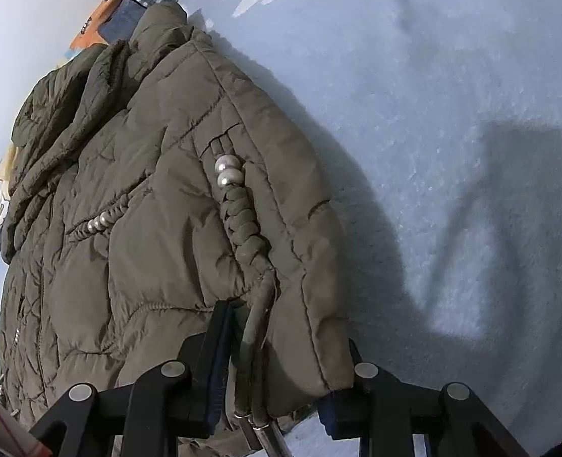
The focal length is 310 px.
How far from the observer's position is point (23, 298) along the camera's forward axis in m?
0.278

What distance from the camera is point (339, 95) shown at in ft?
0.519

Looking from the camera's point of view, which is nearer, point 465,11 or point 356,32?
point 465,11

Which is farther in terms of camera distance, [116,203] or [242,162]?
[116,203]

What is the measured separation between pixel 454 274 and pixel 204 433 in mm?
96

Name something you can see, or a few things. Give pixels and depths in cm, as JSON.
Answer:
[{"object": "pale blue bed", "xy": [471, 107], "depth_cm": 11.5}, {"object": "olive padded coat", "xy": [149, 204], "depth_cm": 17.0}]

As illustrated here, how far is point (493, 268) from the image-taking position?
92 millimetres

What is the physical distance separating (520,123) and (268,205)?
12.0 cm

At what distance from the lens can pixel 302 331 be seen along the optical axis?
0.094 meters

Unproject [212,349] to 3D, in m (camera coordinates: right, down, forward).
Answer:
(-0.021, 0.037, 0.089)

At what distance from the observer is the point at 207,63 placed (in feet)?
0.665

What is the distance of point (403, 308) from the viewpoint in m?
0.107

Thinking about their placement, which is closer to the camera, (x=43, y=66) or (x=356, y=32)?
(x=356, y=32)

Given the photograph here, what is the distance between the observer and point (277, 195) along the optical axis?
128 millimetres

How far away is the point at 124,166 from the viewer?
21.0cm

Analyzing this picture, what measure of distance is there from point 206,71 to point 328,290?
0.580 feet

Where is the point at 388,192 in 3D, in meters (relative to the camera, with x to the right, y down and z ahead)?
(0.045, -0.015, 0.125)

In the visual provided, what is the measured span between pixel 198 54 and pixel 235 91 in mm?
88
